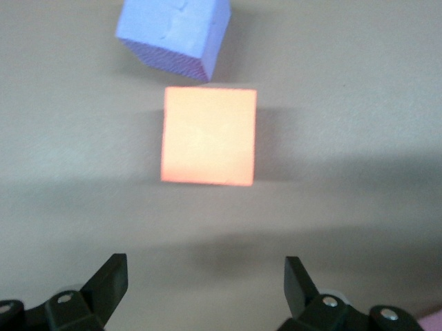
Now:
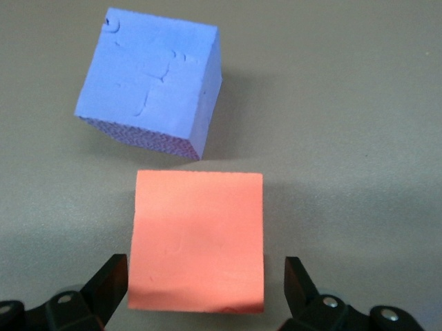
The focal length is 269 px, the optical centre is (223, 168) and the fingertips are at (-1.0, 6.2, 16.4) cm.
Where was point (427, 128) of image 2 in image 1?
[400, 64]
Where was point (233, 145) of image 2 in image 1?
[236, 72]
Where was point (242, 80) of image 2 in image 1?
[247, 15]
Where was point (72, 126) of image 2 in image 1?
[107, 49]
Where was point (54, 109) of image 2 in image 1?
[91, 35]
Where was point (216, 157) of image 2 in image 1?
[222, 80]
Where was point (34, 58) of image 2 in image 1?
out of view
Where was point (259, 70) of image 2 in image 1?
[262, 6]
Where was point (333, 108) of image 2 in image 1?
[321, 43]
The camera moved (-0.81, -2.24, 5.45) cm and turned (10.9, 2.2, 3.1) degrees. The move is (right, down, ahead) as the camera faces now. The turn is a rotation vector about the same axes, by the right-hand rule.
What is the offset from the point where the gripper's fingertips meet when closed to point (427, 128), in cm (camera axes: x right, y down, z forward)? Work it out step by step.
Match in image 1: (400, 64)
Lens distortion: small
Without the rotation = (400, 64) rotated by (-10.9, -2.2, -3.1) degrees = (372, 113)
Disparity in x = 372 - 427 = -55 px
Pixels from centre = 372 - 223 = 149 px
Depth = (focal length * move right - pixels from centre * move ahead) / disparity = (269 * (-0.81) - 149 * 5.45) / (-55) = (-217.89 - 812.05) / (-55) = -1029.94 / (-55) = 18.7 cm
Right of the camera: about 14.4 cm
Down from the camera: about -2.8 cm
Offset = (right, down, depth) - fingertips = (14.4, -2.8, 18.7) - (-1.0, 6.2, 16.4) = (15.4, -9.0, 2.3) cm
Between the fingers? no
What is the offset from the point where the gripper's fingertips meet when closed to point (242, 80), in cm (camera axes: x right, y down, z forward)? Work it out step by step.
Match in image 1: (247, 15)
Lens distortion: small
Without the rotation = (247, 15) rotated by (-10.9, -2.2, -3.1) degrees = (229, 76)
Disparity in x = 229 - 242 = -13 px
Pixels from centre = 229 - 223 = 6 px
Depth = (focal length * move right - pixels from centre * move ahead) / disparity = (269 * (-0.81) - 6 * 5.45) / (-13) = (-217.89 - 32.7) / (-13) = -250.59 / (-13) = 19.3 cm
Right of the camera = (x - centre x) * depth / focal length = (242 - 223) * 19.3 / 269 = 1.4 cm
Down from the camera = (y - centre y) * depth / focal length = (80 - 168) * 19.3 / 269 = -6.3 cm
Offset = (right, down, depth) - fingertips = (1.4, -6.3, 19.3) - (-1.0, 6.2, 16.4) = (2.4, -12.5, 2.9) cm
Between the fingers? no
